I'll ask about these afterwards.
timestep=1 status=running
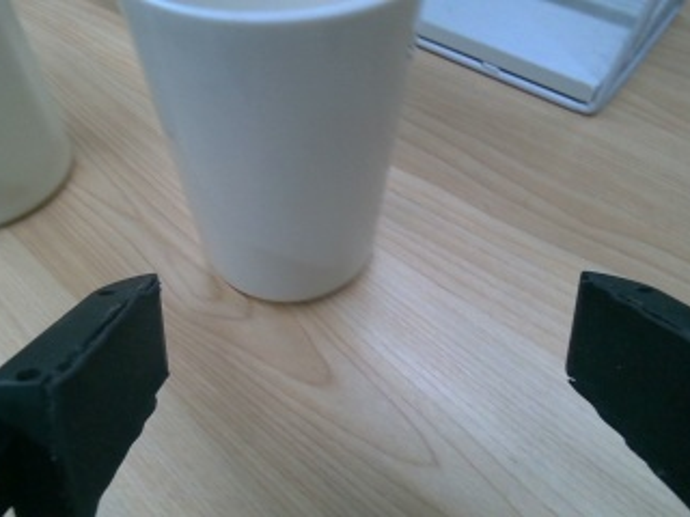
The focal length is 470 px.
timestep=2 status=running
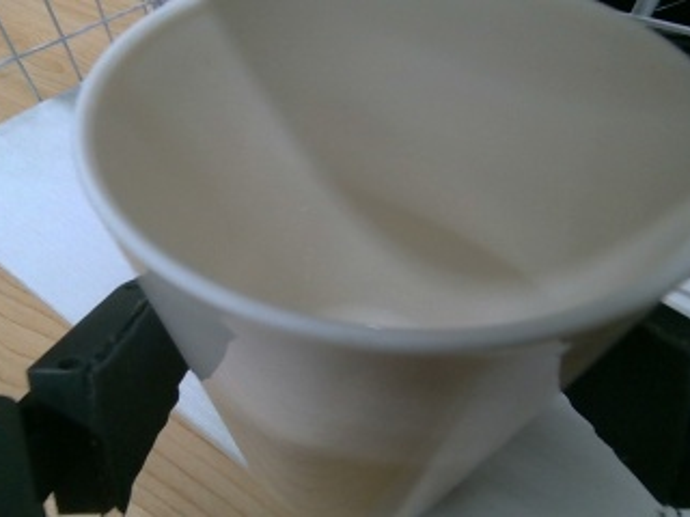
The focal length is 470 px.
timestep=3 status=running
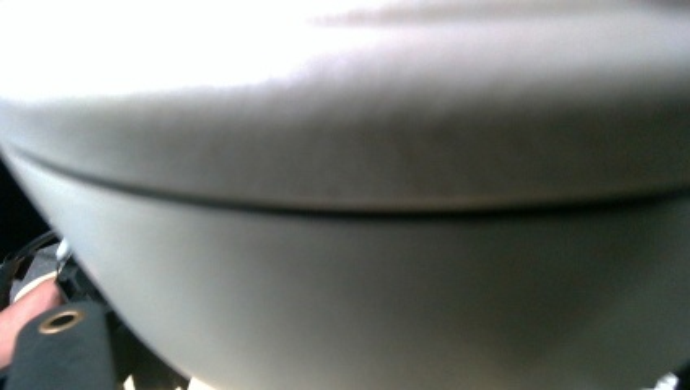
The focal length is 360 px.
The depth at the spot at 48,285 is 29.1 centimetres.
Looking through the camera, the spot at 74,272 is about 29.8 centimetres away.
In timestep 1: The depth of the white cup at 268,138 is 10.7 centimetres.
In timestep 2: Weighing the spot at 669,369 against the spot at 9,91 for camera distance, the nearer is the spot at 669,369.
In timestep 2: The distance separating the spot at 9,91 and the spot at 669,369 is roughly 32.7 centimetres.
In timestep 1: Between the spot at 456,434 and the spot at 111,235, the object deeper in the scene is the spot at 111,235.
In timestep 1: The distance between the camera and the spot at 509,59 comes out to 25.2 centimetres.
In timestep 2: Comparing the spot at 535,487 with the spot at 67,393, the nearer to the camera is the spot at 67,393.
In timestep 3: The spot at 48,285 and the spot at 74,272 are 2.0 centimetres apart.
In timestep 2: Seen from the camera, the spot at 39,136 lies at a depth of 21.2 centimetres.
